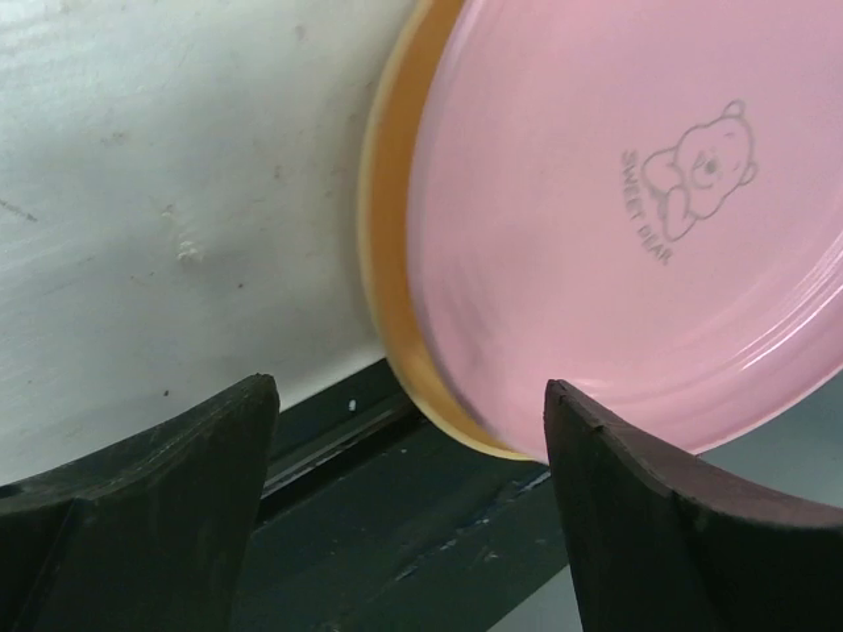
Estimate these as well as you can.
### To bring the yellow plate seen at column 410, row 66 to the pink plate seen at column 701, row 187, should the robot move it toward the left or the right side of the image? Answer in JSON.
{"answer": "right"}

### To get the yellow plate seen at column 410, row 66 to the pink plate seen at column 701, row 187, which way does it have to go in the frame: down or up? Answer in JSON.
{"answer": "down"}

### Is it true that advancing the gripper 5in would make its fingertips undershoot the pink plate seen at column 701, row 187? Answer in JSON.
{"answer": false}

